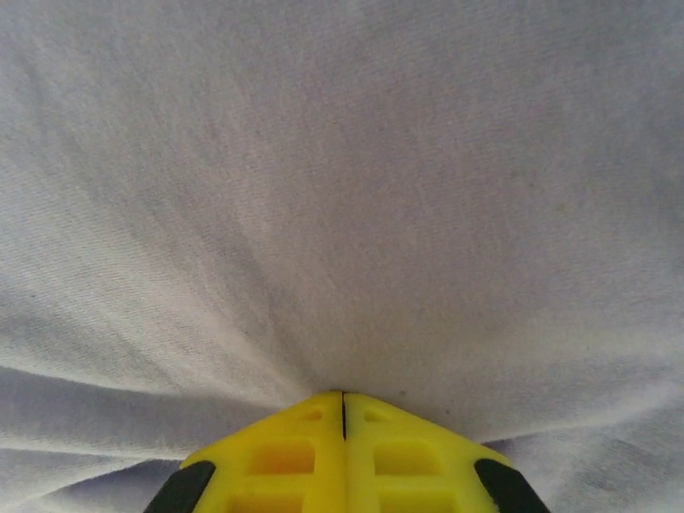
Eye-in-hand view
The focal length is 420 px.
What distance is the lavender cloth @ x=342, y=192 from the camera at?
approximately 70 millimetres
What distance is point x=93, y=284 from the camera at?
approximately 84 millimetres
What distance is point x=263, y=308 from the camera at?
approximately 83 millimetres
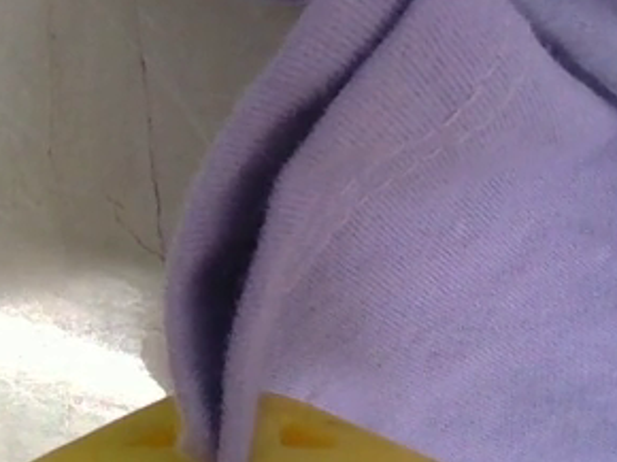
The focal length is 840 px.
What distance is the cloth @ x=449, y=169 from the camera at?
approximately 110 millimetres
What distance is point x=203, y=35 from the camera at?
approximately 103 millimetres
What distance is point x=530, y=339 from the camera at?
approximately 132 millimetres
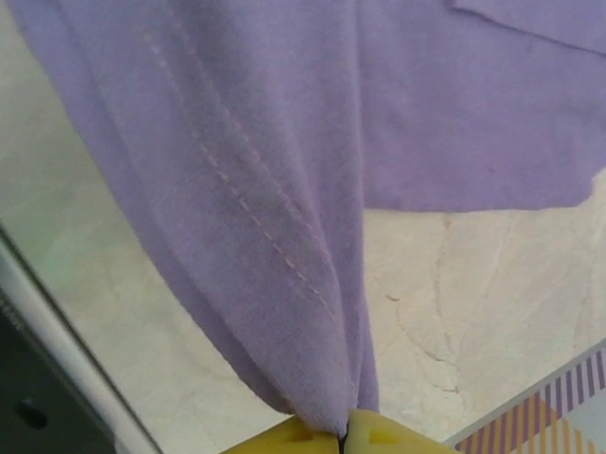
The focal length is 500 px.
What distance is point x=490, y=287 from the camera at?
approximately 280 millimetres
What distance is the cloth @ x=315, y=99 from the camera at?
approximately 188 millimetres
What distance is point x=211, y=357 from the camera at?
approximately 224 millimetres
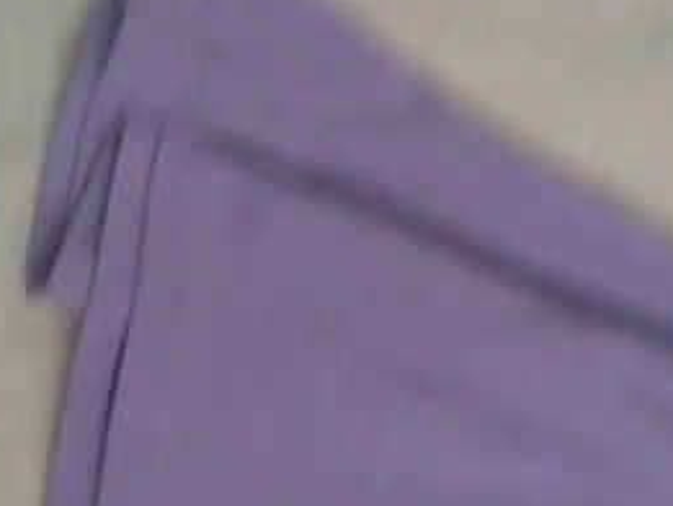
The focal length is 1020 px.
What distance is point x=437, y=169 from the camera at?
approximately 316 millimetres
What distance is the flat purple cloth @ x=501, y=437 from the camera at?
approximately 318 millimetres
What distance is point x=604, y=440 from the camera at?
approximately 333 millimetres
